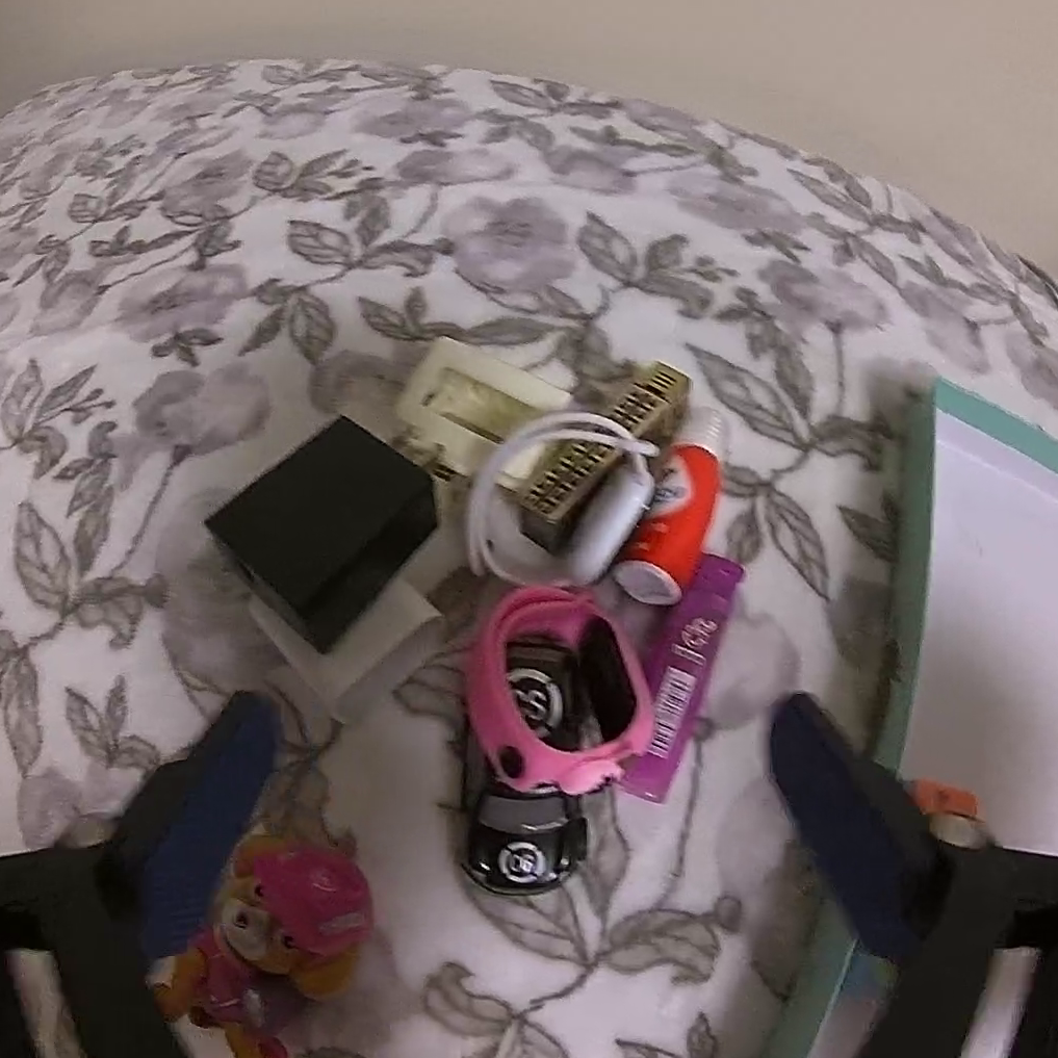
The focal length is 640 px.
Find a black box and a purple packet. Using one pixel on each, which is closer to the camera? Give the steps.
Black box: at (328, 524), depth ~ 15.2 cm
Purple packet: at (686, 671), depth ~ 17.9 cm
Compare the depths: 15.2 < 17.9
Closer to the camera: black box
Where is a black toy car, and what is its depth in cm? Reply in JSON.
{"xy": [525, 831], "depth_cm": 15.1}
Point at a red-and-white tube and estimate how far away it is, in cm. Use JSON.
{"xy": [672, 516], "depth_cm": 18.9}
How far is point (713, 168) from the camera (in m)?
0.323
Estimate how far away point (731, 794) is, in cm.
17.1
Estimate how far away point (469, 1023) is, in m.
0.138
